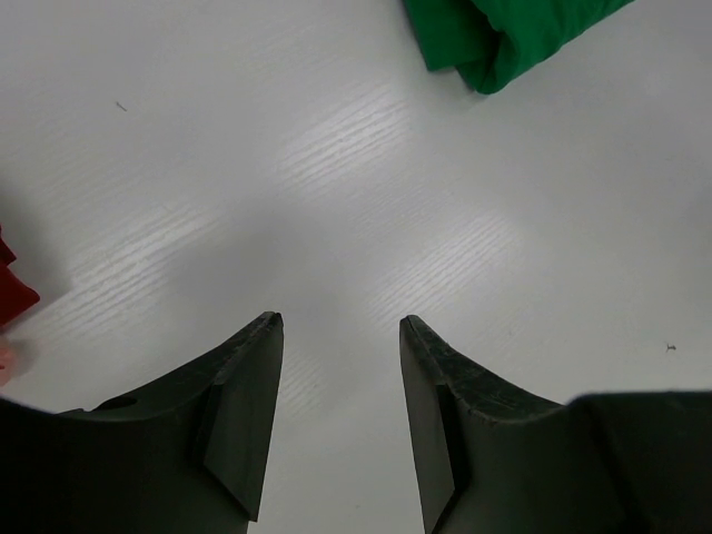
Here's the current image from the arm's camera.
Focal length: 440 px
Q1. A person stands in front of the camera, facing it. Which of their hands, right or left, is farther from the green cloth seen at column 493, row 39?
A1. right

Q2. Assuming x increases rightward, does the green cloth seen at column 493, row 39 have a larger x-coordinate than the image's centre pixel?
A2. yes

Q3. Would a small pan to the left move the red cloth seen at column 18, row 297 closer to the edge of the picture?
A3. no

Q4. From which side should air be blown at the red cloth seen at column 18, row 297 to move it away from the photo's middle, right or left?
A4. right

